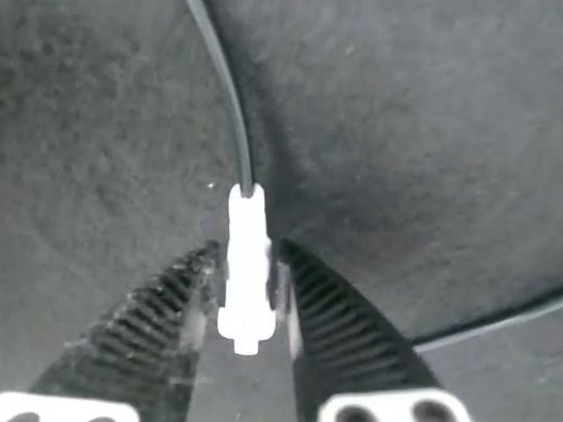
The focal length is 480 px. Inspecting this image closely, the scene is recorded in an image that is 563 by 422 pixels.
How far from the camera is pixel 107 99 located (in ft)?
0.367

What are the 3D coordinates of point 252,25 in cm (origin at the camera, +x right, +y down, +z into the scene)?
(-0.6, -3.9, 10.0)

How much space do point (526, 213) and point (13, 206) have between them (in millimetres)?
138

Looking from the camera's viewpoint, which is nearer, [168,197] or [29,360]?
[168,197]

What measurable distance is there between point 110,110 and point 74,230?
4.3 centimetres

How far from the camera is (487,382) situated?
0.169 metres

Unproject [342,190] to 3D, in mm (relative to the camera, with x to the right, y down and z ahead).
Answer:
(16, -5, 124)

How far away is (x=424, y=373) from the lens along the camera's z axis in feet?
0.289

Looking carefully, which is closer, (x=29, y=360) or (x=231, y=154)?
(x=231, y=154)

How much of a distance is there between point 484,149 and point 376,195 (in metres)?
0.027

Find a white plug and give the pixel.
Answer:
(245,284)

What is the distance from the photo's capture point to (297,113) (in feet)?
0.366

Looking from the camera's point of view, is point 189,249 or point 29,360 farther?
point 29,360

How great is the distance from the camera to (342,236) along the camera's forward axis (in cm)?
13.3

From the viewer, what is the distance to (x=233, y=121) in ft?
0.357

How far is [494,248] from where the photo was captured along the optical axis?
0.437 feet

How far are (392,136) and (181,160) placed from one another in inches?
2.07

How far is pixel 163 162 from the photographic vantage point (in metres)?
0.122
